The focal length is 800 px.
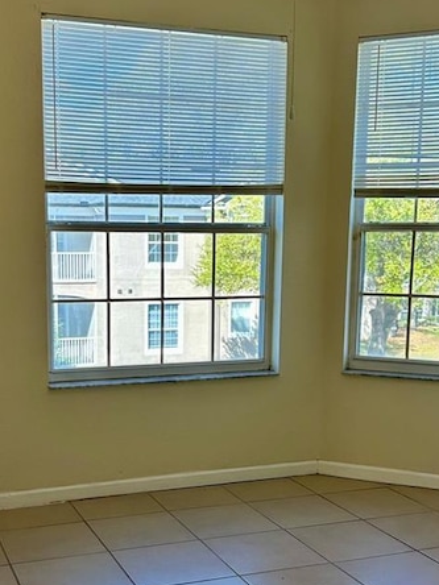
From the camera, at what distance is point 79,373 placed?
399 cm

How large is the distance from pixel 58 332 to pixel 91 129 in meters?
0.99

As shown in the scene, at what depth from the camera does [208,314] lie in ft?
14.0

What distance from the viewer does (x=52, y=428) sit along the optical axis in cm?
391

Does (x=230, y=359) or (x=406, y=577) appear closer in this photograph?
(x=406, y=577)

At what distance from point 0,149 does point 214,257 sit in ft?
4.00

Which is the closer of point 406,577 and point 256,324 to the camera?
point 406,577

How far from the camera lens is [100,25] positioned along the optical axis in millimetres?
3884

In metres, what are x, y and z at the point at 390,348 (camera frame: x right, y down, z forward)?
(0.93, 0.31, 4.39)

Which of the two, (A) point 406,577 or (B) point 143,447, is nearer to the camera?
(A) point 406,577

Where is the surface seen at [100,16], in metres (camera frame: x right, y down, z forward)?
(-0.56, -1.29, 3.87)

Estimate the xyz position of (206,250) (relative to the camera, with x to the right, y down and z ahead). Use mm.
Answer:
(-71, -214, 4248)

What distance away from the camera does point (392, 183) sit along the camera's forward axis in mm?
4309

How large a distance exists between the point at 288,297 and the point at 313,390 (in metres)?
0.56

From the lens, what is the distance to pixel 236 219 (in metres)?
4.31

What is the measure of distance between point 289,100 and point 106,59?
99 centimetres

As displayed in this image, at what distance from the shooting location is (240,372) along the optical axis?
4.36m

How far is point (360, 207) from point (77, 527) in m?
2.23

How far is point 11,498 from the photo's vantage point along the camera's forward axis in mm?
3841

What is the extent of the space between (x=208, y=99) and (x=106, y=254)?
94cm

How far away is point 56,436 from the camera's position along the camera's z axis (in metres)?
3.92
